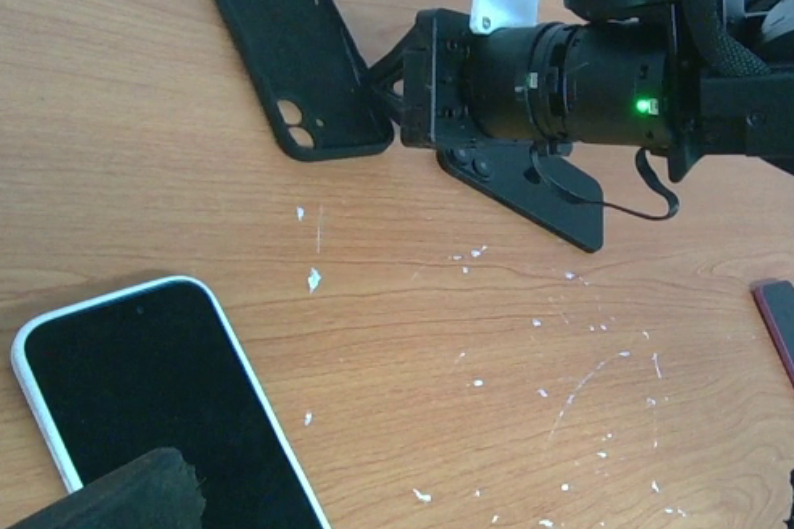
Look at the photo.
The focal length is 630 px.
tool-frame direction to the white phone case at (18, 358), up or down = down
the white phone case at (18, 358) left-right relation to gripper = left
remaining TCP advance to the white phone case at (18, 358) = 11 cm
